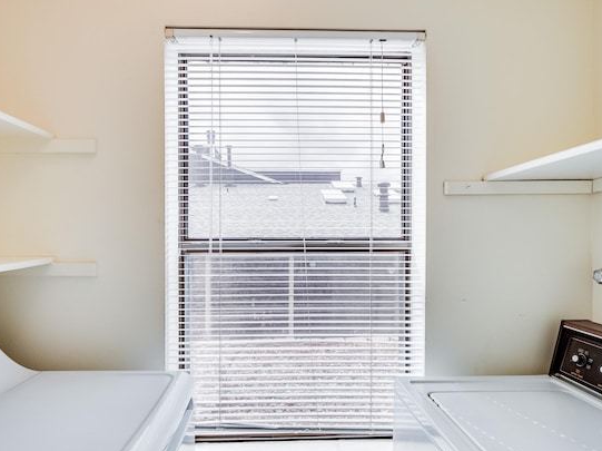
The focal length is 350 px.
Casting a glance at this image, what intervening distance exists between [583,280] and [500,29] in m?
1.07

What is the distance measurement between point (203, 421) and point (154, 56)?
147 centimetres

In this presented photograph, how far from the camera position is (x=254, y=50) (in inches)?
55.8

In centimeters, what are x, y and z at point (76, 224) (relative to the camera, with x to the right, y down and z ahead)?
(-88, 0, 134)

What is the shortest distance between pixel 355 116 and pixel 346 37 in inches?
11.8

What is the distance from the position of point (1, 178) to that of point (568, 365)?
2.22 meters

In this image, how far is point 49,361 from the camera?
1319 mm

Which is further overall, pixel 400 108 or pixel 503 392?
pixel 400 108

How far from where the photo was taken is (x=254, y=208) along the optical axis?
142cm

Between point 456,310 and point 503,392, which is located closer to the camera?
point 503,392

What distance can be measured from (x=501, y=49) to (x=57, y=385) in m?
2.06

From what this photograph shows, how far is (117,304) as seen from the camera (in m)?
1.34

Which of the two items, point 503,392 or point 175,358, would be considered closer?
point 503,392

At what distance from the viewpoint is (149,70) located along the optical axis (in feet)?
4.51

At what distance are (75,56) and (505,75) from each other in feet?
5.60

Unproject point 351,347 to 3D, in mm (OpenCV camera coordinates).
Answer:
(204, 505, 1416)

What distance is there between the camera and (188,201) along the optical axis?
142 cm

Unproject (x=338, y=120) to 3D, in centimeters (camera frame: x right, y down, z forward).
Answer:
(15, -42, 144)

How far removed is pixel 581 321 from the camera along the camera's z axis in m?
1.37

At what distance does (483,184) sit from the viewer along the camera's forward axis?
1419 mm

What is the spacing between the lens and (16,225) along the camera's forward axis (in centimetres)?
133
